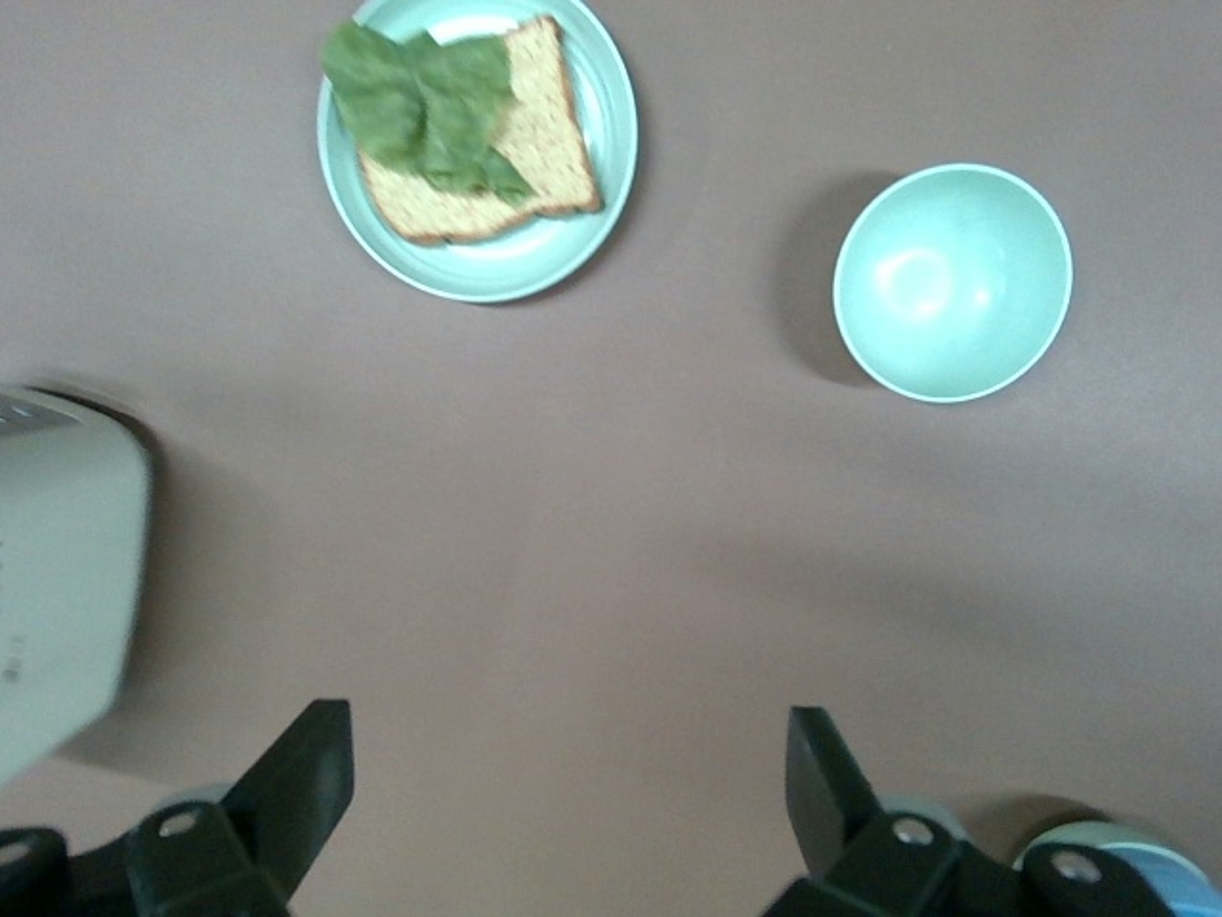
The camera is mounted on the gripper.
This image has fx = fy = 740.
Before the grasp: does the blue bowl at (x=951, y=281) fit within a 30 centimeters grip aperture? yes
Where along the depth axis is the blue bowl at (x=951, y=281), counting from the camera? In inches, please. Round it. ~18 inches
